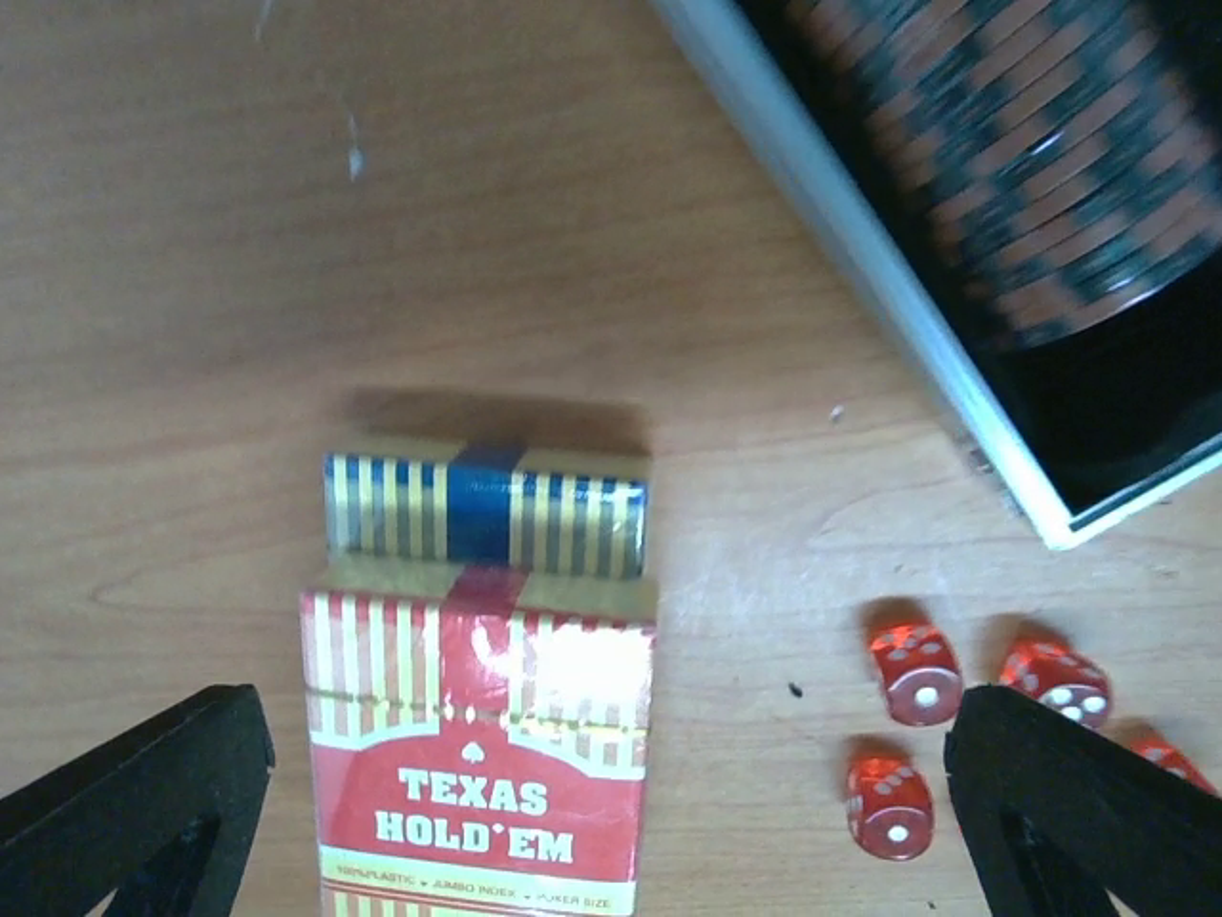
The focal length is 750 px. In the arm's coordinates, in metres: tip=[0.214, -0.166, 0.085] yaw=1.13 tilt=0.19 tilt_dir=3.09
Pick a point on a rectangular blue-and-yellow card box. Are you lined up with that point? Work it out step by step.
Rectangular blue-and-yellow card box: at (548, 511)
Going straight down, the gripper lands at: (625, 601)
Error right in the picture ≈ -0.016 m
Error up in the picture ≈ 0.011 m
Picture right, in the arm's axes = (cos(yaw), sin(yaw)) = (cos(1.13), sin(1.13)) = (0.427, 0.904)
Picture up, in the arm's axes = (-sin(yaw), cos(yaw)) = (-0.904, 0.427)
Move = error right × picture right + error up × picture up = -0.016 × (0.427, 0.904) + 0.011 × (-0.904, 0.427) = (-0.017, -0.010) m
Target = tip + move = (0.214, -0.166) + (-0.017, -0.010) = (0.197, -0.176) m
Distance to move = √((-0.017)² + (-0.010)²) = 0.01972 m
Lined up (within 0.02 m)? 0.01972 < 0.02, so yes
